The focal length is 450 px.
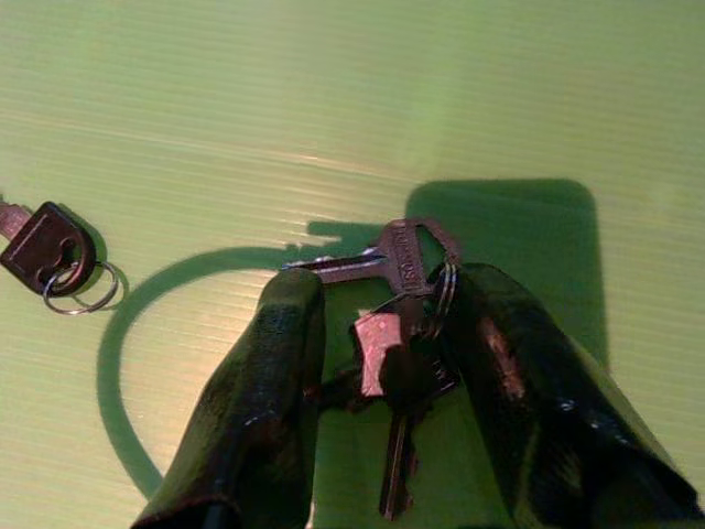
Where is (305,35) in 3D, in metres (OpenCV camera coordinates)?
(-0.013, -0.064, 0.126)

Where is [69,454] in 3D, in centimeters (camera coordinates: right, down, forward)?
(-7.1, 4.9, 11.2)

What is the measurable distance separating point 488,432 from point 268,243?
70mm

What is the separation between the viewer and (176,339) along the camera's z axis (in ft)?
0.377

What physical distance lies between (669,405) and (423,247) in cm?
6.8

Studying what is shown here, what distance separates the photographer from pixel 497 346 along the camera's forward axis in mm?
72

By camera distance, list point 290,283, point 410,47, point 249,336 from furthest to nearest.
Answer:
point 410,47, point 290,283, point 249,336

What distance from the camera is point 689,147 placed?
114mm

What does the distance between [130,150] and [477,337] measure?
10.8cm

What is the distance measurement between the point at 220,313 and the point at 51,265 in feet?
0.154

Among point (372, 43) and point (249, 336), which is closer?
point (249, 336)

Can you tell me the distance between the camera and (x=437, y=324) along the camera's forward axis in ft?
0.331

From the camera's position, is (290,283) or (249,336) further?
(290,283)

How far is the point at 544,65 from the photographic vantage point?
0.395 feet

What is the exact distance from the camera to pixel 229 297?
0.116 meters

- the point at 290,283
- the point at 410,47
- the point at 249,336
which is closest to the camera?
the point at 249,336

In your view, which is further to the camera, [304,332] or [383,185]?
[383,185]

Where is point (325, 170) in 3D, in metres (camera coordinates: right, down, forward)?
(-0.007, -0.024, 0.119)

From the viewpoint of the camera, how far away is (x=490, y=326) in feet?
0.249

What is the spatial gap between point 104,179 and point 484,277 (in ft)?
0.350

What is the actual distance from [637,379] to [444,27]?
105 millimetres

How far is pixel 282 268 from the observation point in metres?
0.114

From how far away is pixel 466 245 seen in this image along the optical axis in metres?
0.112
